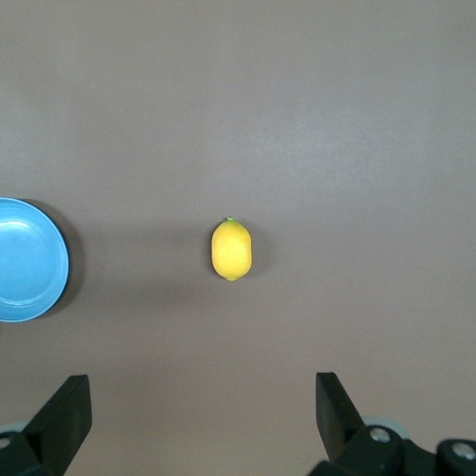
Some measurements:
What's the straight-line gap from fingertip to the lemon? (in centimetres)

Approximately 38.1 cm.

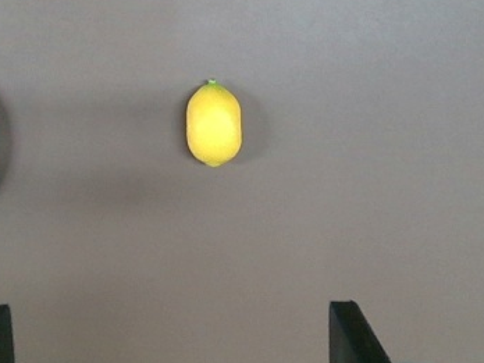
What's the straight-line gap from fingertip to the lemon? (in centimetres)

Approximately 39.0 cm.

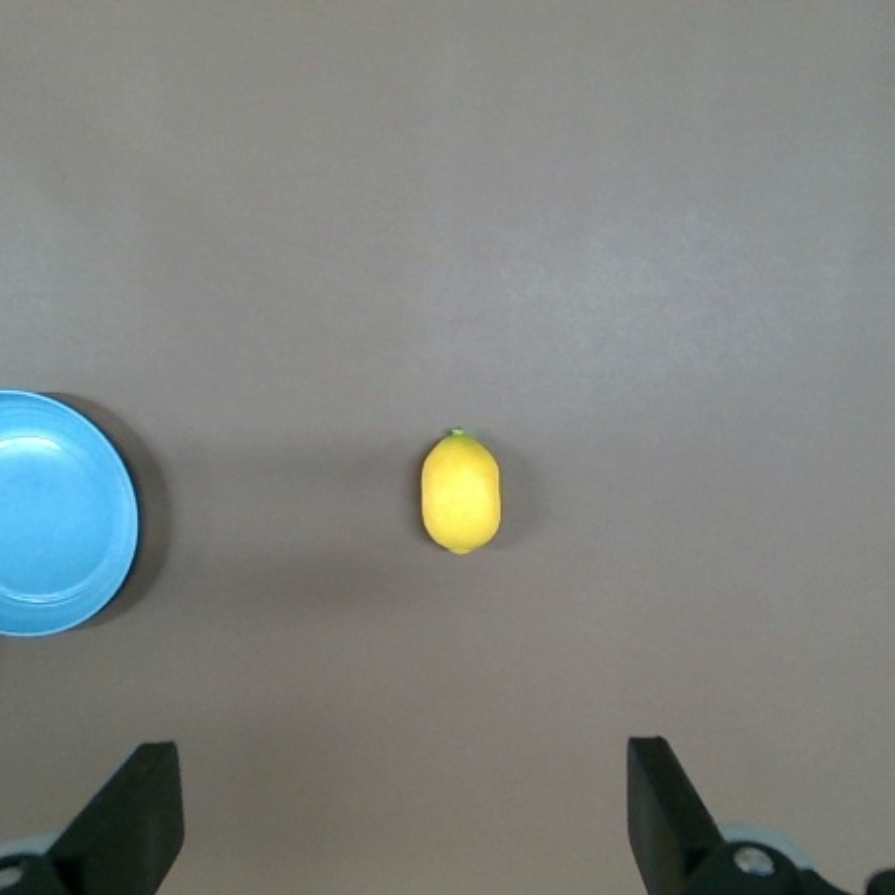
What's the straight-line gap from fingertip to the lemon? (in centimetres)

Approximately 38.1 cm.

